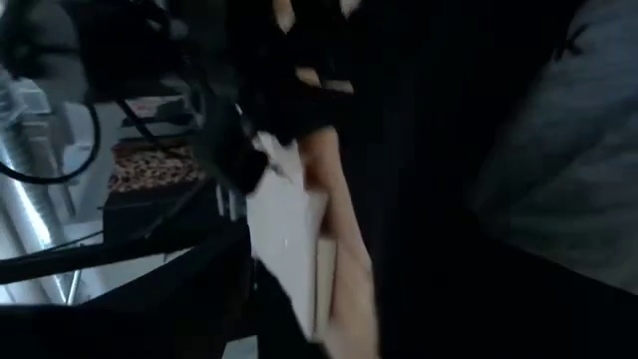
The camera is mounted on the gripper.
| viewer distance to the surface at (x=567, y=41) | 14 centimetres. |
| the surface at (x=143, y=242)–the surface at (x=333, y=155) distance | 41 centimetres. |
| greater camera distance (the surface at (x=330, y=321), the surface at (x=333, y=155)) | The surface at (x=330, y=321). |
